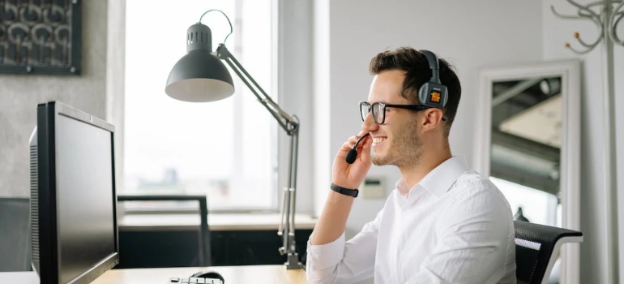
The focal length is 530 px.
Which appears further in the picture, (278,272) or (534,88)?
(534,88)

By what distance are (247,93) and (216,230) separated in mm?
765

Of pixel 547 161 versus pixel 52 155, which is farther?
pixel 547 161

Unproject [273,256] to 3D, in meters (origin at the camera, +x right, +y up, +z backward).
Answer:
(-0.18, -0.53, -2.45)

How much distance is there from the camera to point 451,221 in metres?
1.10

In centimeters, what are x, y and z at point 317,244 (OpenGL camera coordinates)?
(1, -29, -149)

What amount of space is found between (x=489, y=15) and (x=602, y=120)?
70cm

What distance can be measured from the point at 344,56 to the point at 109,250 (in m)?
1.47

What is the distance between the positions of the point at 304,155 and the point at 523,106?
109cm

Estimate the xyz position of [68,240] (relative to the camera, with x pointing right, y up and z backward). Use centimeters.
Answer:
(-43, -17, -93)

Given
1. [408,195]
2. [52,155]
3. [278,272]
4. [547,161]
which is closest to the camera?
[52,155]

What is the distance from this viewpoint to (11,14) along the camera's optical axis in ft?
7.61

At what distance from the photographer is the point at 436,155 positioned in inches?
52.3

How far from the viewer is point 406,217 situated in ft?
4.18

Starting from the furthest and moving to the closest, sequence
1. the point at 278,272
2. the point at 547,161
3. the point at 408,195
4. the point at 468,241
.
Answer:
the point at 547,161, the point at 278,272, the point at 408,195, the point at 468,241

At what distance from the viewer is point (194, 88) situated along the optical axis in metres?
1.70

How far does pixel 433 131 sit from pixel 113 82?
5.57ft

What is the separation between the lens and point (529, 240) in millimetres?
1108

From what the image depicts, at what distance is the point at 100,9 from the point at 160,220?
3.24 ft

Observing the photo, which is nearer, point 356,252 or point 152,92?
point 356,252

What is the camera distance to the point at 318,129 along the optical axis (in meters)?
2.64

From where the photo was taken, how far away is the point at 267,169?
278cm

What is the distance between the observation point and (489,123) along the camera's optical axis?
8.03ft
